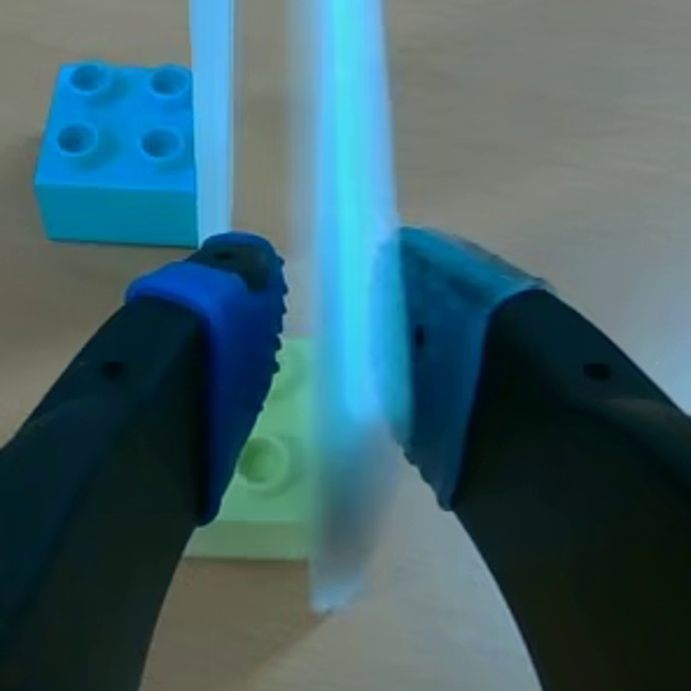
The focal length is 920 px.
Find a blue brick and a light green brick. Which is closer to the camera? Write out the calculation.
Blue brick: at (115, 176), depth ≈ 16.9 cm
Light green brick: at (260, 521), depth ≈ 13.8 cm
Compare the depths: 13.8 < 16.9
Closer to the camera: light green brick
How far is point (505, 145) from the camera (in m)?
0.20
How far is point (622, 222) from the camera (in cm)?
19.3
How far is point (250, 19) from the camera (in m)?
0.22
